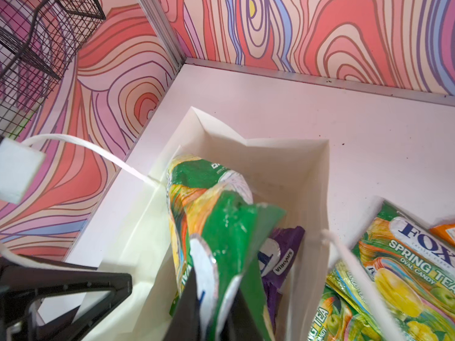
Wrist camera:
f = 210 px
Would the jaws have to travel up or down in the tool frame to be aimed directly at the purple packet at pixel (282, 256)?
Down.

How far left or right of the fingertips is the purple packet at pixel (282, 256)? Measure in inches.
Right 2.6 inches.

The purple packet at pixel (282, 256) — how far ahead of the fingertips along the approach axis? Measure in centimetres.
5.7 centimetres.

